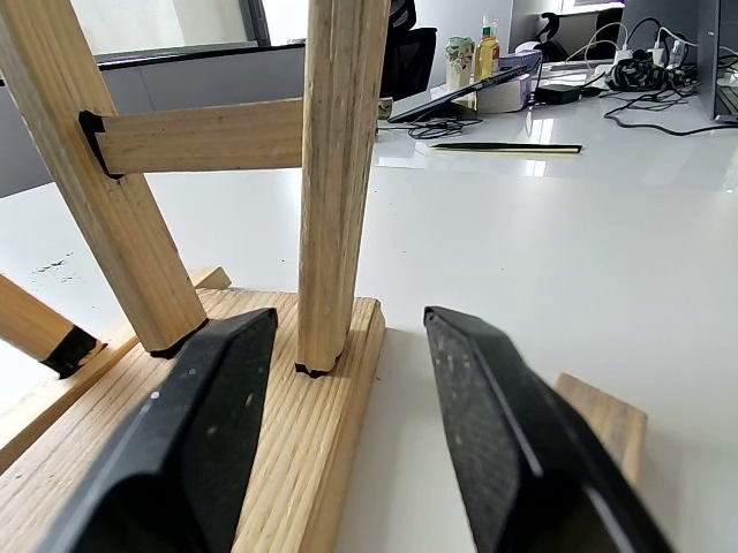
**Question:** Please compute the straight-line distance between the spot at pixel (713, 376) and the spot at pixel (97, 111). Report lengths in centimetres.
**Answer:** 32.1 centimetres

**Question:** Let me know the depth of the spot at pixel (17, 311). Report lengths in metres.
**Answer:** 0.167 metres

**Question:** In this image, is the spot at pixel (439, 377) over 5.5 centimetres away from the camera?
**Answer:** Yes

